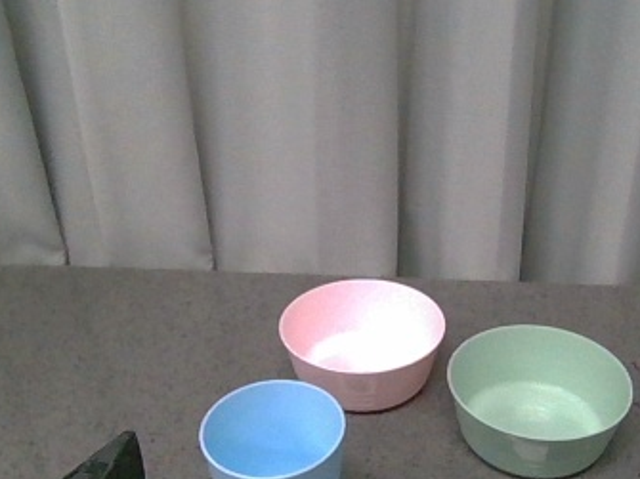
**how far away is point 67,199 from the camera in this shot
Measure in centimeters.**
The depth is 72.7 centimeters.

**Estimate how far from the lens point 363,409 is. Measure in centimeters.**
Estimated at 52.8 centimeters.

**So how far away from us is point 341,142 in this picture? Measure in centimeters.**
64.2 centimeters or so.

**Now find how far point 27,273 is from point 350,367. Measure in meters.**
Roughly 0.341 meters in a straight line.

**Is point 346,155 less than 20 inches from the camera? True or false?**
false

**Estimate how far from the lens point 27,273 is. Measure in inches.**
28.9 inches or so.

